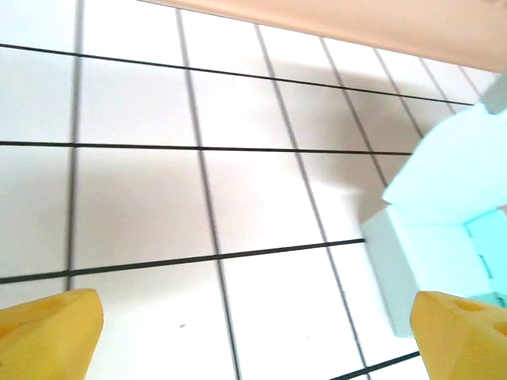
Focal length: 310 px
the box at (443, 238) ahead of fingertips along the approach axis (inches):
8
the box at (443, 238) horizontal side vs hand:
right
